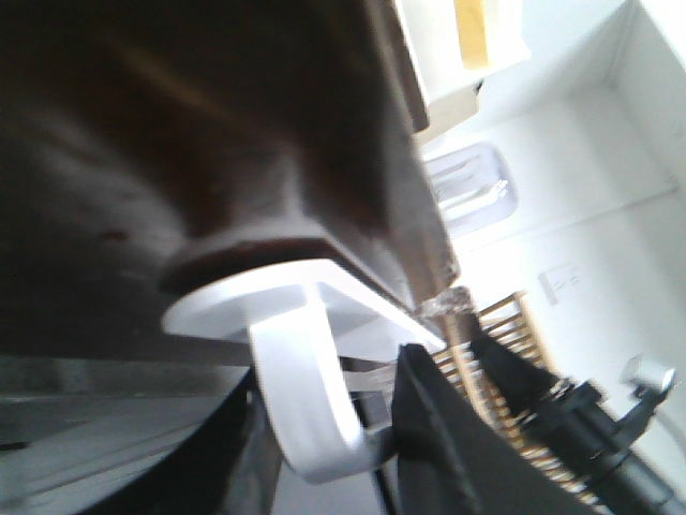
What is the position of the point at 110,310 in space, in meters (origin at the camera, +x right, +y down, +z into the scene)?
(-0.036, 0.012, 0.083)

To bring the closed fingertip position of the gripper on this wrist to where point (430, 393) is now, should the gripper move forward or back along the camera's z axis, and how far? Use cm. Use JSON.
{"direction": "back", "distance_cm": 2.4}

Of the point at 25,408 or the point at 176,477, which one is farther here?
the point at 25,408

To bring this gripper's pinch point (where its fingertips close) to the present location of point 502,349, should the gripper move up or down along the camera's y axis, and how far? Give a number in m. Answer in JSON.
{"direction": "down", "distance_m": 0.069}

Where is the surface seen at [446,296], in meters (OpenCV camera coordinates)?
(0.039, 0.023, 0.198)

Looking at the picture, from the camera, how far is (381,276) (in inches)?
4.86

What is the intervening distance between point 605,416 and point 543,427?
2.44 inches

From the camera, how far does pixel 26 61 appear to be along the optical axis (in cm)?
4.2

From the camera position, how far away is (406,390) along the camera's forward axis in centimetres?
10.0

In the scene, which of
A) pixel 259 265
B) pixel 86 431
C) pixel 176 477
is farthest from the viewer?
pixel 86 431

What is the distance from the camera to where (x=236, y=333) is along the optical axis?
0.316 ft

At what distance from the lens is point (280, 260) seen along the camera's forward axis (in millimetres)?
90

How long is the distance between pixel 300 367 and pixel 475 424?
29mm

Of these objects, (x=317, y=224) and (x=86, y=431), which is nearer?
(x=317, y=224)

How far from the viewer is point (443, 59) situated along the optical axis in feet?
1.104

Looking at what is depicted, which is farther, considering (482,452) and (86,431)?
(86,431)

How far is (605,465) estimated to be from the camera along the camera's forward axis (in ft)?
1.404

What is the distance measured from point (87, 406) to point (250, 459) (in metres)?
0.051

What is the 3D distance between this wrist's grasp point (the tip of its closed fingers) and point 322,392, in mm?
31

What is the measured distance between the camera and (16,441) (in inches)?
4.34

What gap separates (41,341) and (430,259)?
8.4cm

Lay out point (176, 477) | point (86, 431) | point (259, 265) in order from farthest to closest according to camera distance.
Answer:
point (86, 431)
point (259, 265)
point (176, 477)

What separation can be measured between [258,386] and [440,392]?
32 mm

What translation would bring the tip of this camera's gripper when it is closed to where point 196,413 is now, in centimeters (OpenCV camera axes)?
(-4.0, 1.6, 3.0)

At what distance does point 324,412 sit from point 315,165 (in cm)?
4.1

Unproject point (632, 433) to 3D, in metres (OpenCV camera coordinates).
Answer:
(0.238, 0.163, 0.440)

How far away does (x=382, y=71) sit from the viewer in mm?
60
